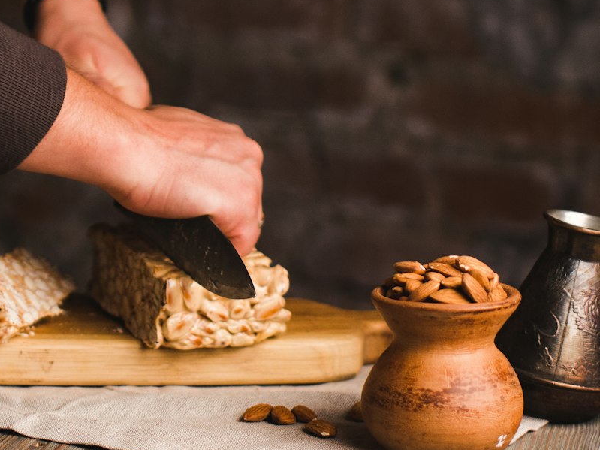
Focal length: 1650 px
Question: Set the gripper width for the knife near (197, 252): how wide is it?
Answer: roughly 1.5 inches

Question: Please compute the straight-line distance between the nut-filled clay pot near (442, 381) and the knife near (197, 252).
Answer: roughly 8.5 inches

Question: Say the depth of the sliced nougat slab near (182, 297).
Answer: roughly 43.2 inches

Question: What depth does the camera see the knife near (197, 252) at?
Answer: roughly 43.4 inches

